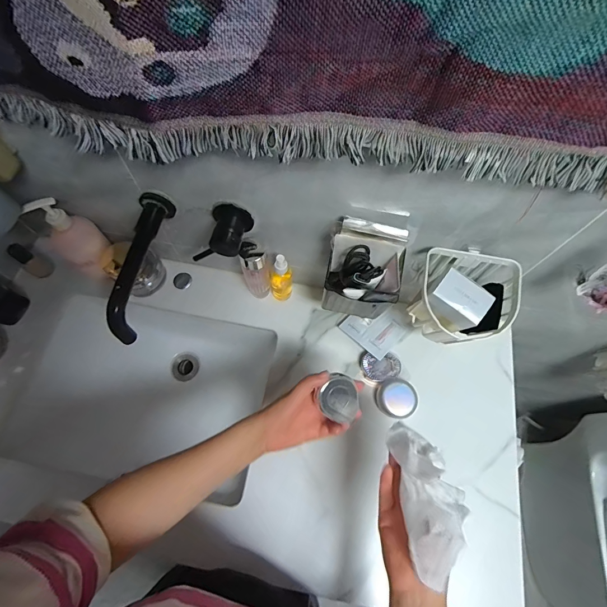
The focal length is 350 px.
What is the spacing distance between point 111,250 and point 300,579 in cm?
57.4

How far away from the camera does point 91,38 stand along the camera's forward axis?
0.781 ft

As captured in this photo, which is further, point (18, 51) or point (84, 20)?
point (18, 51)

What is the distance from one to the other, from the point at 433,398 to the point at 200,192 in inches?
20.55

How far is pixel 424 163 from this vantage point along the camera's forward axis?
12.37 inches

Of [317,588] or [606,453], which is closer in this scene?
[317,588]

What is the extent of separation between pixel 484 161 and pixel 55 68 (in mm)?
356

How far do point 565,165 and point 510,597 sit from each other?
1.905ft

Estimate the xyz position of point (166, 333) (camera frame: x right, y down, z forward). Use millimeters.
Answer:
(-268, 59, 677)

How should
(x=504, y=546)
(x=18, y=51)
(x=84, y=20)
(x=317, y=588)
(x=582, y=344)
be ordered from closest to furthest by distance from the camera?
(x=84, y=20) → (x=18, y=51) → (x=317, y=588) → (x=504, y=546) → (x=582, y=344)

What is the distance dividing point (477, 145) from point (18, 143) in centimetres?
47.1

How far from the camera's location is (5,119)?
33.1cm

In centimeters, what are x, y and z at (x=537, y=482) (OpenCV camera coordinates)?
(73.2, 56.2, 108.2)

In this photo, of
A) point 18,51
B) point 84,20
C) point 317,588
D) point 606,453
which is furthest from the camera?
point 606,453

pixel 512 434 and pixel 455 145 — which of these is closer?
pixel 455 145

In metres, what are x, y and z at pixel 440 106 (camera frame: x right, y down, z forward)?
(0.109, -0.157, 0.275)

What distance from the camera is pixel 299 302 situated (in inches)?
25.50

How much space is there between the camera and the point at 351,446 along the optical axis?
55.5cm

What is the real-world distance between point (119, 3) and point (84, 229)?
359mm

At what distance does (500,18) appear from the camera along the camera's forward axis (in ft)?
0.72

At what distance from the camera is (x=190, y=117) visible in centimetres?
28.9

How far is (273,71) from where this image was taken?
10.21 inches

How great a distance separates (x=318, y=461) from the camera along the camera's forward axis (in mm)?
553
